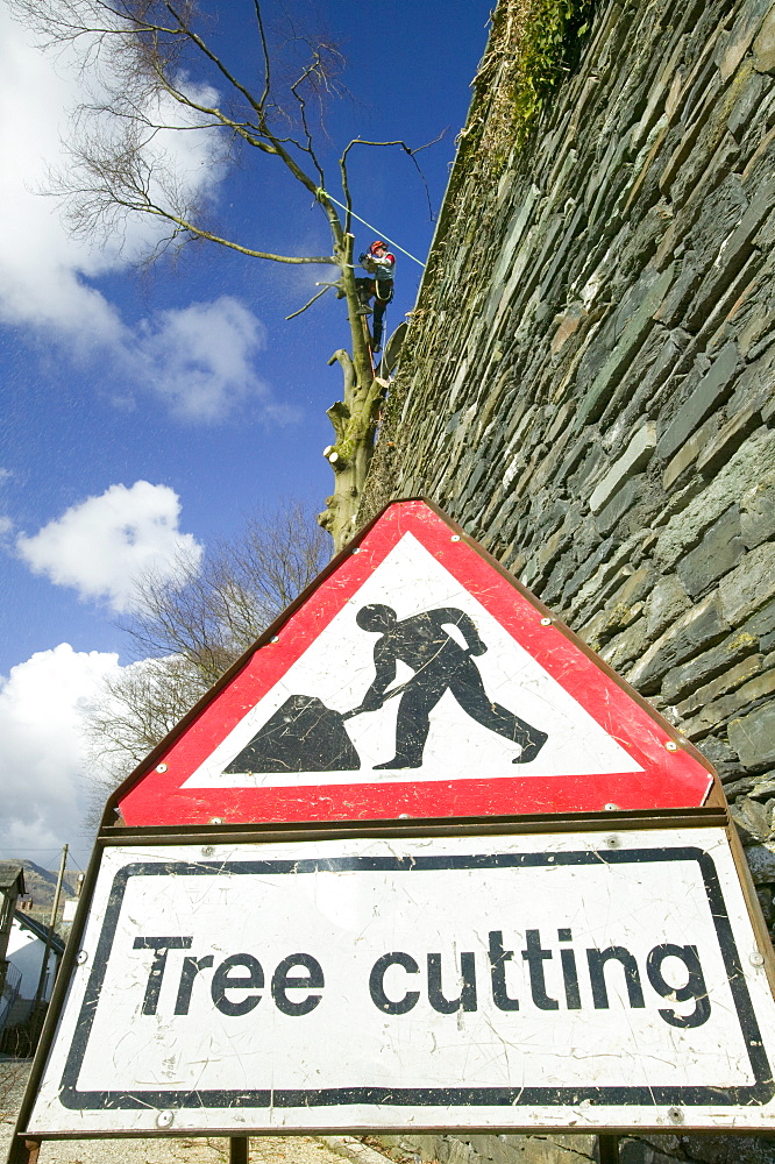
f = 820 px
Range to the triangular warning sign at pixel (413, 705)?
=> Depth: 1004 mm.
